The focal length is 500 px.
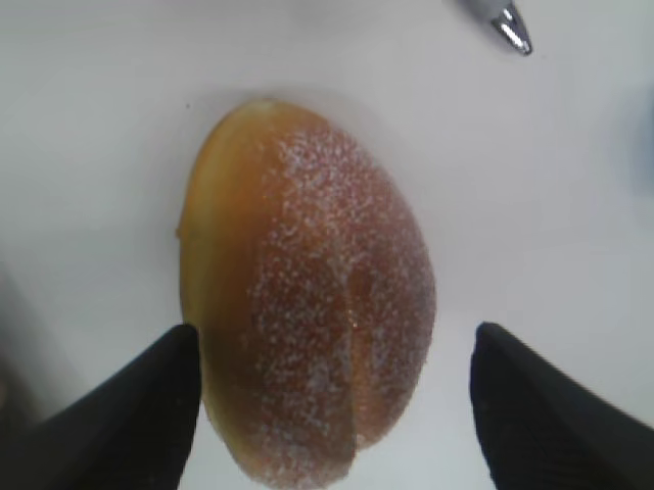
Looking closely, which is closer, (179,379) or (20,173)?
(179,379)

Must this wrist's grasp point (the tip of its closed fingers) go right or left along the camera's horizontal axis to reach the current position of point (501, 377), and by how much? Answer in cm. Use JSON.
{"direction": "right", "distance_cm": 3.3}

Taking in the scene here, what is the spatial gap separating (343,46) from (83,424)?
117 millimetres

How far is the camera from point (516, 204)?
0.173m

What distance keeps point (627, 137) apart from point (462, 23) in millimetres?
69

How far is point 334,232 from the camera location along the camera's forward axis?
0.371 feet

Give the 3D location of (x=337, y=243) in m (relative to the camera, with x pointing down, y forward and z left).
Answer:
(0.003, 0.113, -0.002)

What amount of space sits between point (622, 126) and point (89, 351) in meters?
0.197

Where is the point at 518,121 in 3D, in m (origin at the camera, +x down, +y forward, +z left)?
(-0.034, 0.162, -0.061)

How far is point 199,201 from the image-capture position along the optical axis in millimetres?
122

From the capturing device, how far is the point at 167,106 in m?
0.150

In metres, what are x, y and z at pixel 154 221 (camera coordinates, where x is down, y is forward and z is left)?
(-0.002, 0.163, 0.056)

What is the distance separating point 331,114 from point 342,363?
7.9 centimetres

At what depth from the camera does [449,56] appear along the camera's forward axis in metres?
0.152

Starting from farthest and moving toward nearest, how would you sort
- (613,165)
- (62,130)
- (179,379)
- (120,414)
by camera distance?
(613,165)
(62,130)
(179,379)
(120,414)

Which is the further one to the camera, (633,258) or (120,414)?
(633,258)

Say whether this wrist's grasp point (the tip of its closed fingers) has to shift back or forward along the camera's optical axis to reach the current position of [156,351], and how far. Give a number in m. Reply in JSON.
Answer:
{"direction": "back", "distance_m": 0.019}

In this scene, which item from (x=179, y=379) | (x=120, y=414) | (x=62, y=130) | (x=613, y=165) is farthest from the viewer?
(x=613, y=165)

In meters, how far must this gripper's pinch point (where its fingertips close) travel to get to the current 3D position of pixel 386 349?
0.012

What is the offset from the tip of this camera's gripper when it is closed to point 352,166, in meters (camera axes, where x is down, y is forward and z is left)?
(-0.047, 0.000, -0.004)

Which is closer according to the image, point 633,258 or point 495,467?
point 495,467

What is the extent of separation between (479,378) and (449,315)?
2.94 inches

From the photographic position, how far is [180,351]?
10.3cm

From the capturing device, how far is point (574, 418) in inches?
3.10

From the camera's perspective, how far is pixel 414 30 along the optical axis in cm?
14.8

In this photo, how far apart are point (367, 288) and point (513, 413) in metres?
0.039

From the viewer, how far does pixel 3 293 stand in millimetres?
168
